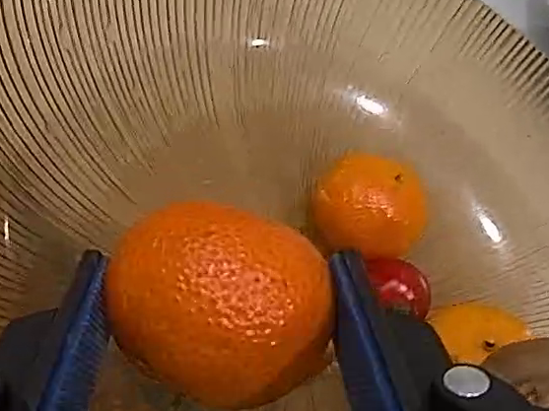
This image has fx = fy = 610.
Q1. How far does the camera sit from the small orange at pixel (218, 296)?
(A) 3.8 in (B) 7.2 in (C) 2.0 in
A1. (A) 3.8 in

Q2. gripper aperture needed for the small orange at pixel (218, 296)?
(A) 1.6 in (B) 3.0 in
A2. (A) 1.6 in

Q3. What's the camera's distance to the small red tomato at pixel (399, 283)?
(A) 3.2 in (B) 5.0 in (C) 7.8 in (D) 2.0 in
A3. (C) 7.8 in

